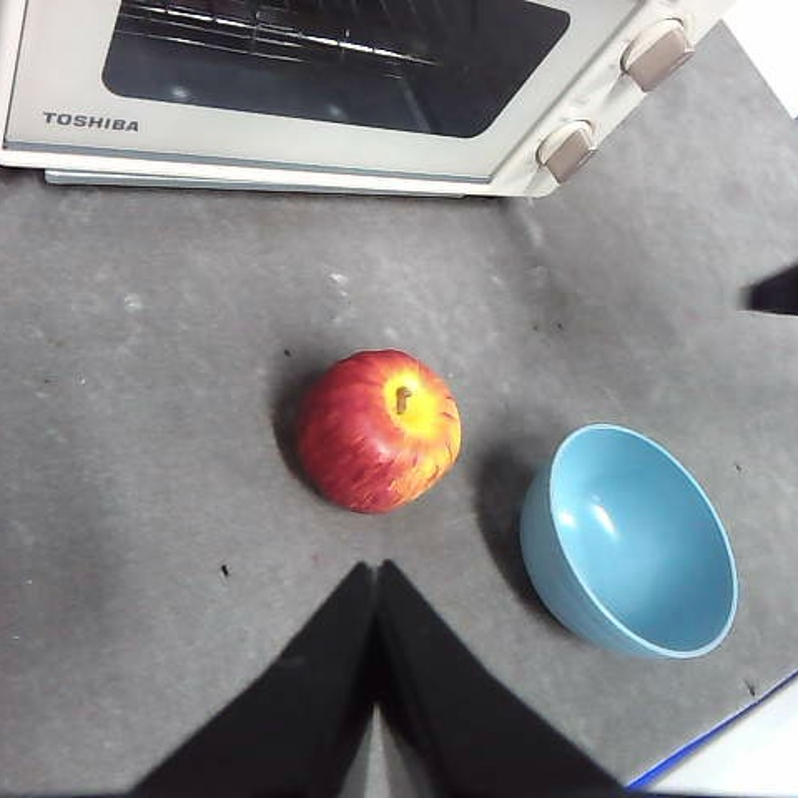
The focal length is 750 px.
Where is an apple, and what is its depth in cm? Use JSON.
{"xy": [378, 429], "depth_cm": 32.5}
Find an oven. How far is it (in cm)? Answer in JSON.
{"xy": [300, 65], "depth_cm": 35.2}
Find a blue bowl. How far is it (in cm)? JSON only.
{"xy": [629, 541], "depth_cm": 43.1}
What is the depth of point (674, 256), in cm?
65.1
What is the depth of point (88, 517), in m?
0.307
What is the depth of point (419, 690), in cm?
8.0
